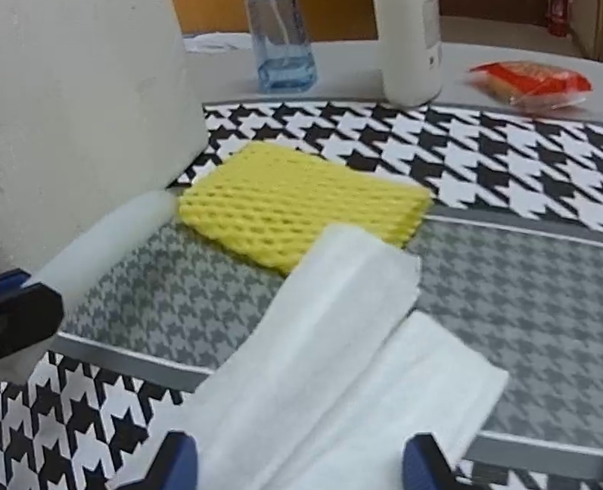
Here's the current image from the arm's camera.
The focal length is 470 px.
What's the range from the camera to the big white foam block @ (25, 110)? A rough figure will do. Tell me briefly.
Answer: The big white foam block @ (25, 110) sits about 17 centimeters away.
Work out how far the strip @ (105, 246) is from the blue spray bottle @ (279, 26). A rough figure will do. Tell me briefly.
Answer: Best guess: 24 centimeters.
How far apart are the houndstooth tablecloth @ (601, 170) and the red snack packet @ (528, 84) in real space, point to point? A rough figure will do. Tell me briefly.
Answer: roughly 8 centimeters
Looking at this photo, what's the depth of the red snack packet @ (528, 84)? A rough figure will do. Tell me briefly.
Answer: Looks like 27 centimeters.
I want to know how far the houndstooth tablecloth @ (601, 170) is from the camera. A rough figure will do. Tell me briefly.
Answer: 23 centimeters, roughly.
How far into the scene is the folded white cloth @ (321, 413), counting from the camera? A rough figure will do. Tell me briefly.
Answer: About 13 centimeters.
